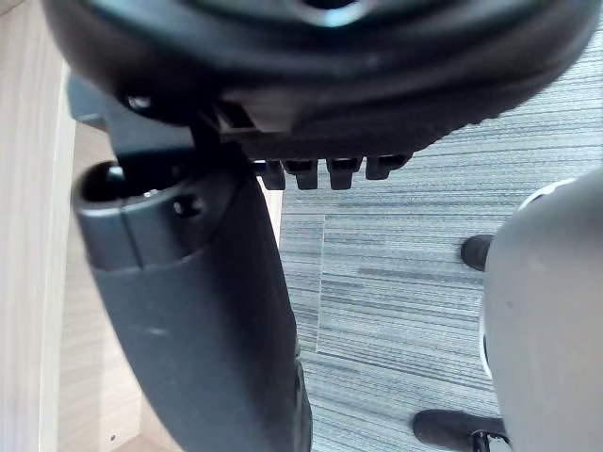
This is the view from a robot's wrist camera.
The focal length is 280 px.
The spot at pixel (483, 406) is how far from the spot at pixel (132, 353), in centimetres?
65.3

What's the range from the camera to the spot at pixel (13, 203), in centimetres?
31.9

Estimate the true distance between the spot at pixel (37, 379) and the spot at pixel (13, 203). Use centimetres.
19.4

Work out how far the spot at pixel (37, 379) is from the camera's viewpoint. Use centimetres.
28.6

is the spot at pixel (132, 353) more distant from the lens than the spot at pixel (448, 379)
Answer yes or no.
No.

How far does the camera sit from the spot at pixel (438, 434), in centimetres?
53.7

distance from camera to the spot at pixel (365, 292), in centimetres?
61.9

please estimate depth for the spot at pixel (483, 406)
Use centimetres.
51.9

